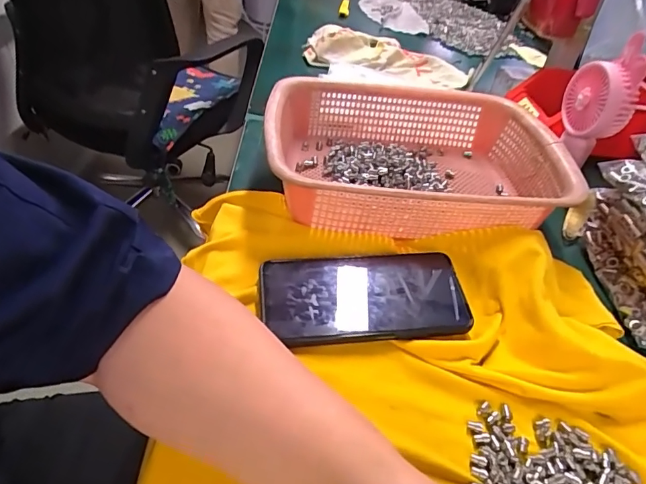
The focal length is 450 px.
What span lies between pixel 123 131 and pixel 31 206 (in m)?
0.948

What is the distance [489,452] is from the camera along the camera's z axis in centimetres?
29.1

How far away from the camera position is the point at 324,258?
0.378m

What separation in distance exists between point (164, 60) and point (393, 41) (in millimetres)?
507

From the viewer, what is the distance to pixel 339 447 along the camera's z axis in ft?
0.684

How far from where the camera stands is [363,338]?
0.337m

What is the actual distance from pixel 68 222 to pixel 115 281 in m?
0.040

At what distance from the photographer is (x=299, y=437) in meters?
0.213

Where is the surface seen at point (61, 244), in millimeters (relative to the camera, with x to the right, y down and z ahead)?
(-134, 1, 231)

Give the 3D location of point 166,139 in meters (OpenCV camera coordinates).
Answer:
(-0.374, -0.245, 1.082)

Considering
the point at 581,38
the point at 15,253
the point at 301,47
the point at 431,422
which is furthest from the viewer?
the point at 301,47

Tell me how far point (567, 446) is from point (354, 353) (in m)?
0.152

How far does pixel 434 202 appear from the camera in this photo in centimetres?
38.3

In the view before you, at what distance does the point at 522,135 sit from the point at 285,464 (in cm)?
43.7

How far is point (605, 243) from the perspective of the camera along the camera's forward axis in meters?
0.431

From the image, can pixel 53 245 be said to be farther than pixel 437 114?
No

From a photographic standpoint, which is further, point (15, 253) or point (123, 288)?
point (123, 288)

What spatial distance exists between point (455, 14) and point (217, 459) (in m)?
1.187

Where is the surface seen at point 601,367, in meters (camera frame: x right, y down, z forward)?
(0.198, 0.089, 0.321)

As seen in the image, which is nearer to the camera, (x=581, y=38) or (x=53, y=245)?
(x=53, y=245)

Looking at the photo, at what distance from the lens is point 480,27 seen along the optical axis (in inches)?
42.33

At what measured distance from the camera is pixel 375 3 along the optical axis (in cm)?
110.9

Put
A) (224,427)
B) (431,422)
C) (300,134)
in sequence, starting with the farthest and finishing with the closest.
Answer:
(300,134) → (431,422) → (224,427)
